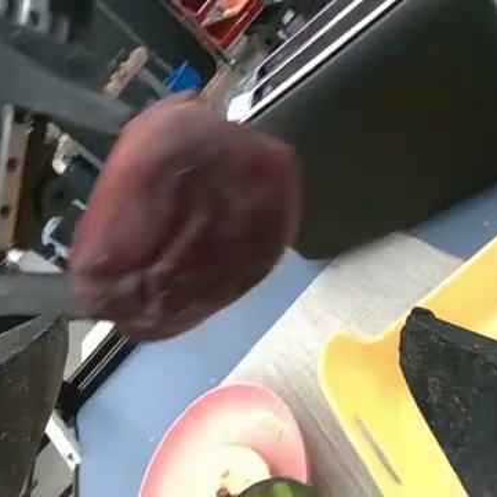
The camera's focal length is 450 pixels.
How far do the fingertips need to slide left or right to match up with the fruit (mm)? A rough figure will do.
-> Left by 11 mm
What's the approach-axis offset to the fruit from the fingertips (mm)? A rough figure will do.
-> 17 mm
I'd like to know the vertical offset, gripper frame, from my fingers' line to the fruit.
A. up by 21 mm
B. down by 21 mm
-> A
